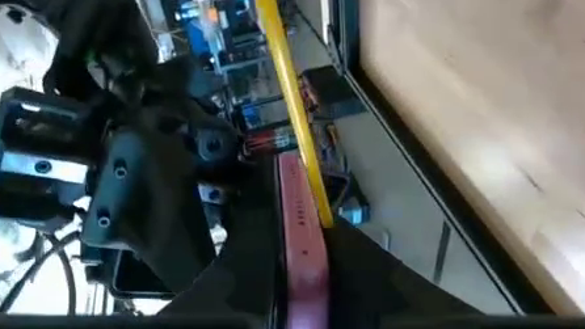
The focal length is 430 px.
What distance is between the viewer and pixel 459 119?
42.2 centimetres

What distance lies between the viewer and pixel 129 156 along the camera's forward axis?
180mm

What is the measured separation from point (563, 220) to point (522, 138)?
6.6cm

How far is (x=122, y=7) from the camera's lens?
28.3 cm

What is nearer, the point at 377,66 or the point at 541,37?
the point at 541,37

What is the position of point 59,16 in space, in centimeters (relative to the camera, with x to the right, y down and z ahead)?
(-17.0, -10.8, 29.3)

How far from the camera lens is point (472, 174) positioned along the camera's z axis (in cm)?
43.0

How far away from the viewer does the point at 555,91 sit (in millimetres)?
291

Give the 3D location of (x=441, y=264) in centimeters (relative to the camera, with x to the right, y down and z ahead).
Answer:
(86.2, 58.1, 256.4)

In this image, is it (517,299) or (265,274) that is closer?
(265,274)

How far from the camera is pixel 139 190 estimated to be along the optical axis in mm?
180

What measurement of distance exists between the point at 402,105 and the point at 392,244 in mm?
2995

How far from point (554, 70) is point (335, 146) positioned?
393.3cm

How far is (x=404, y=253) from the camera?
3.16m

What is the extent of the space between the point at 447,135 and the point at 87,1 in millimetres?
360

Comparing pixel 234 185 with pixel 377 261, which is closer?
pixel 377 261

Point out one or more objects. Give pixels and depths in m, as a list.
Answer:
- phone (298, 257): 0.079 m

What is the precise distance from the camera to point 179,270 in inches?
6.69
